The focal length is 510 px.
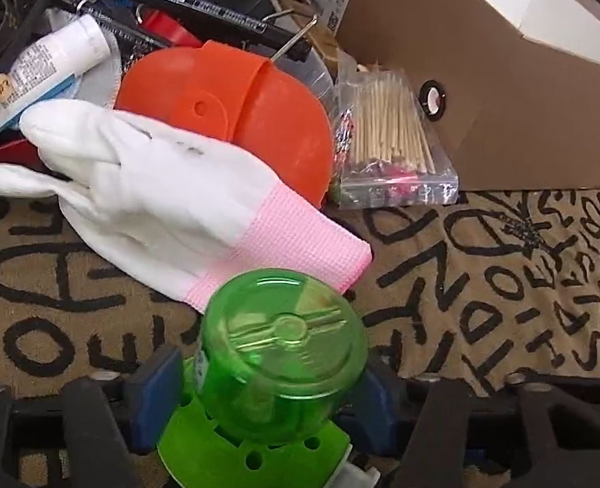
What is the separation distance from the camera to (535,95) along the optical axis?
264 mm

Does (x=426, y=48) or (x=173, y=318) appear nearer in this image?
(x=173, y=318)

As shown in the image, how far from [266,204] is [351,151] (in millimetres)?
75

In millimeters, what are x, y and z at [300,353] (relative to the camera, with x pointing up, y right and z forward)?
(-26, 0, 119)

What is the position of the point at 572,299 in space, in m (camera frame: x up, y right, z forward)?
(-0.036, 0.176, 0.295)

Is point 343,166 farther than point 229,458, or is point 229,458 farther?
point 343,166

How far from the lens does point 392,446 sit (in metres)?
0.10

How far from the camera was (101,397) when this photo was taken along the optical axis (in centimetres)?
8.8

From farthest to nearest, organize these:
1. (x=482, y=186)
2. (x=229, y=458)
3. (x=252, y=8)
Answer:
(x=482, y=186)
(x=252, y=8)
(x=229, y=458)

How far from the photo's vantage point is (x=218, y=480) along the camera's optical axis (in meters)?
0.13

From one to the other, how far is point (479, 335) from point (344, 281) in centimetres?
8.7

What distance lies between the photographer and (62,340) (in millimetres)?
182

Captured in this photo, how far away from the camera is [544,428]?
77 millimetres

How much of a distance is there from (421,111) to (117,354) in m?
0.22

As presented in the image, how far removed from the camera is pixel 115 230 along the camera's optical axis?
0.671ft

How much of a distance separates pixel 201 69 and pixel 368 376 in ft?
0.51

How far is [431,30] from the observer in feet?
0.95

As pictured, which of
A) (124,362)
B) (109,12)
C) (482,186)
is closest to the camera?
(124,362)

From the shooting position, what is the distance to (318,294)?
0.436 feet

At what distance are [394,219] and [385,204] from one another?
22 mm

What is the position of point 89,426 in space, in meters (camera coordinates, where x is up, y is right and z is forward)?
(-0.031, -0.035, 0.077)

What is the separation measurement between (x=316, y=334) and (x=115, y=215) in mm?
110

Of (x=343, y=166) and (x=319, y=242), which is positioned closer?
(x=319, y=242)
